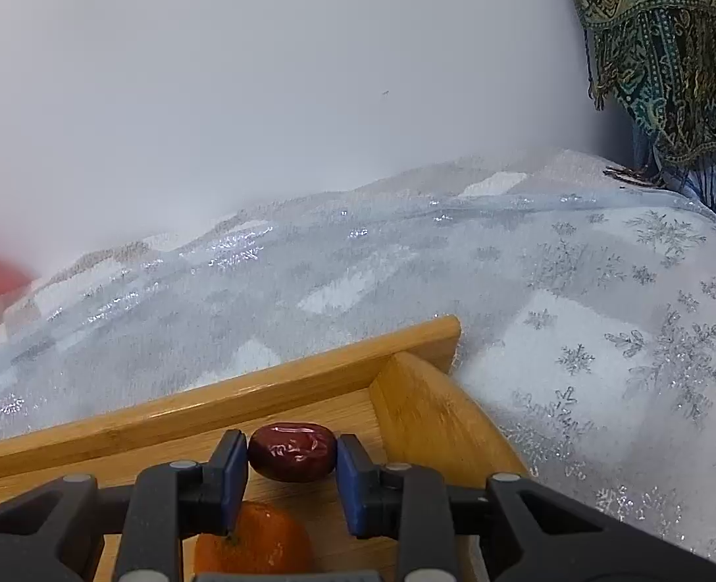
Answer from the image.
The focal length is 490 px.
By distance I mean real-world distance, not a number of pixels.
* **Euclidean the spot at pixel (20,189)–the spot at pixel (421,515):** 558 millimeters
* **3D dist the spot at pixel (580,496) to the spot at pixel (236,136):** 444 millimeters
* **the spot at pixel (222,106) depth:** 453 millimeters
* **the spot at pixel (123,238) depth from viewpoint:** 504 millimeters
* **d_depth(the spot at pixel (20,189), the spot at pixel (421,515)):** 371 millimeters
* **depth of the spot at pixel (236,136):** 473 millimeters
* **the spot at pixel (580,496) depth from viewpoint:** 151 millimeters
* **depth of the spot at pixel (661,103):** 338 millimeters
